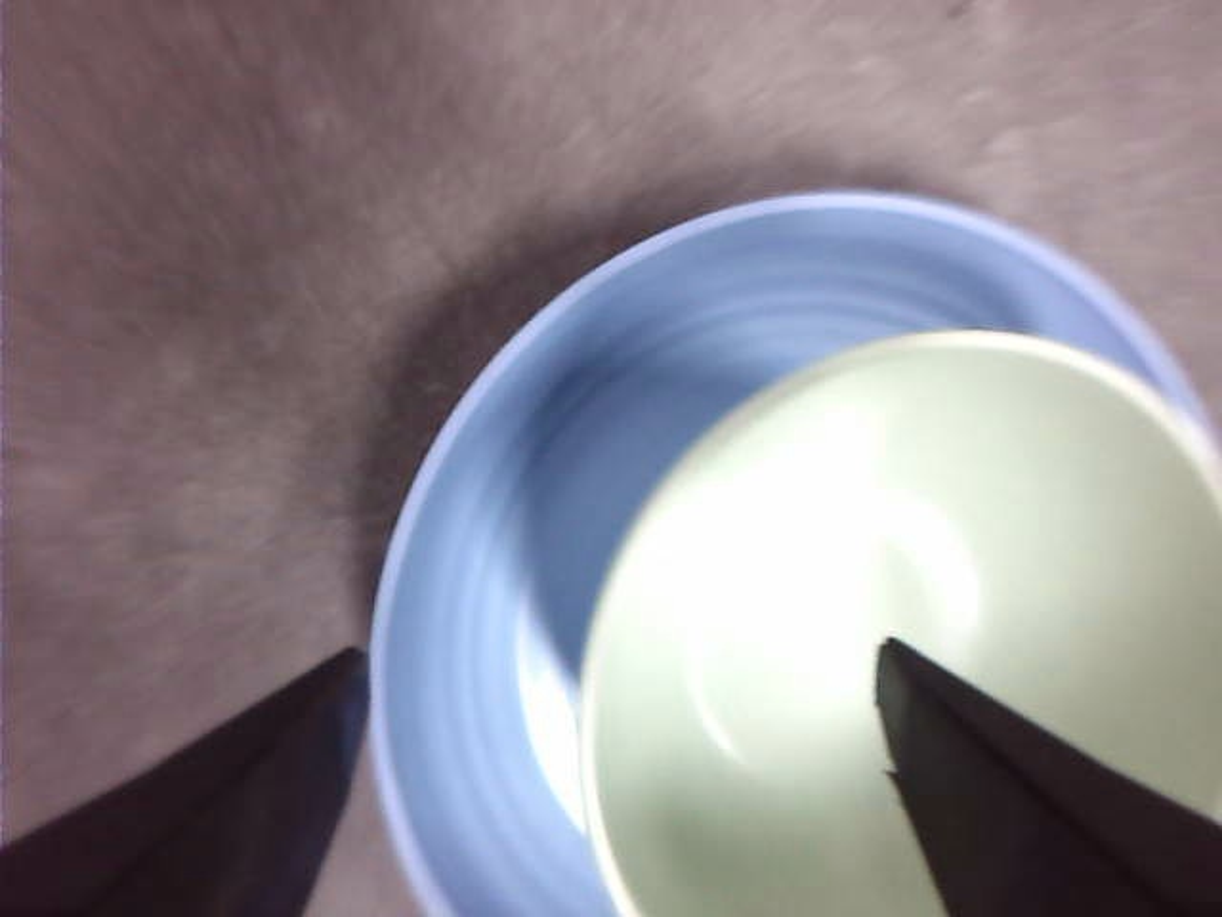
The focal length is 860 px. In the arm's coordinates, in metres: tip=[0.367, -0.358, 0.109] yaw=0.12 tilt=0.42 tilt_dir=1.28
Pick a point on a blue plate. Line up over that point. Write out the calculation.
Blue plate: pixel (537, 476)
Where the gripper would land: (606, 637)
Offset right in the image ≈ -0.009 m
Offset up in the image ≈ 0.027 m
Image right, in the arm's axes = (cos(yaw), sin(yaw)) = (cos(0.12), sin(0.12)) = (0.993, 0.120)
Image up, in the arm's axes = (-sin(yaw), cos(yaw)) = (-0.120, 0.993)
Move = offset right × image right + offset up × image up = -0.009 × (0.993, 0.120) + 0.027 × (-0.120, 0.993) = (-0.012, 0.026) m
Target = tip + move = (0.367, -0.358) + (-0.012, 0.026) = (0.355, -0.332) m
Length of the move = √((-0.012)² + 0.026²) = 0.029 m
Already lined up (within 0.02 m)? 0.029 ≥ 0.02, so no
